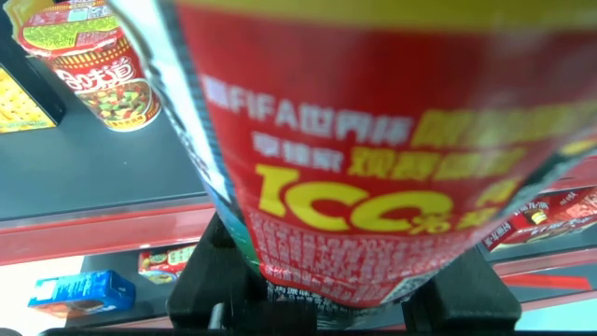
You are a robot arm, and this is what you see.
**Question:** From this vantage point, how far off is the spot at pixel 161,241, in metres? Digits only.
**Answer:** 0.300

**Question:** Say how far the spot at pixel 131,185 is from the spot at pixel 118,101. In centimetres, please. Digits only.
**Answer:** 8.4

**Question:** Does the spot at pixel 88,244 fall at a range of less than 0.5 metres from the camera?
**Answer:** Yep

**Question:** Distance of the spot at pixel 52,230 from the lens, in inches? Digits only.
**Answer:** 11.0

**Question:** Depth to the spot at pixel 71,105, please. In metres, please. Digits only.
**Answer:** 0.358

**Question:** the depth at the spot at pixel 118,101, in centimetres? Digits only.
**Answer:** 30.0

